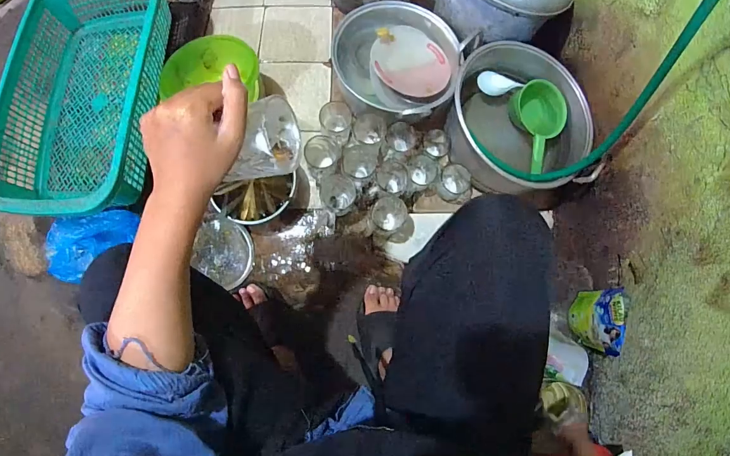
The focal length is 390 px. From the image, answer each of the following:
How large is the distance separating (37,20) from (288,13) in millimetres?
712

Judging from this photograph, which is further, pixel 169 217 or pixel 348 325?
pixel 348 325

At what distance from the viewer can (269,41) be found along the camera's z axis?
94.7 cm

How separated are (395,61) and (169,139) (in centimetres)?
69.7

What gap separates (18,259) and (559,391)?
4.476 feet

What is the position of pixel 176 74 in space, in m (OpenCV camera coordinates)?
(-0.424, -0.340, 0.757)

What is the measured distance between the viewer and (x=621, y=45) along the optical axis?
0.632 m

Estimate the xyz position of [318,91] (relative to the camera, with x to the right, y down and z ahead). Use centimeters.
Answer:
(-11.9, -34.8, 95.8)

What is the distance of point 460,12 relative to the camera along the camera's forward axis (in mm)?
806

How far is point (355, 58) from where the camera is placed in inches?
33.29

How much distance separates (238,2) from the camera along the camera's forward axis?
3.093 ft

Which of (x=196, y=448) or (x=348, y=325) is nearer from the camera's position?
(x=196, y=448)

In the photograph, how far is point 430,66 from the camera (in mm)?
858

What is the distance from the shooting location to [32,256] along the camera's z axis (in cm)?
72.9

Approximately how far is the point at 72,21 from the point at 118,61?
218 millimetres

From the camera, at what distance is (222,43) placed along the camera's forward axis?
765mm

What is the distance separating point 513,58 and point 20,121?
1.211 meters

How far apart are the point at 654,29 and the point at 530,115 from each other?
423 mm

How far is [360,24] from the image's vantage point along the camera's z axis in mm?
837

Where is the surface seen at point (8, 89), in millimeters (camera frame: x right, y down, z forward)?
(-818, -291, 571)
